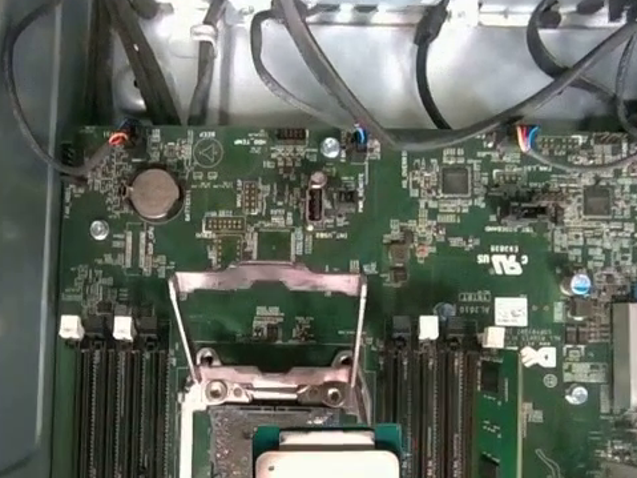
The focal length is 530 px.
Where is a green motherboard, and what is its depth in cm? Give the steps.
Location: (496, 258)
Edge pixels: (57, 345), (612, 345)
Apparent size = 612 - 57 = 555 px
Real size: about 22.4 cm
Depth = focal length * real size / apparent size = 530 * 22.4 / 555 = 21.4 cm
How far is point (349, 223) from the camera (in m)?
0.216
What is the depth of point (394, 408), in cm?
20.9
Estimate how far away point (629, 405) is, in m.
0.201
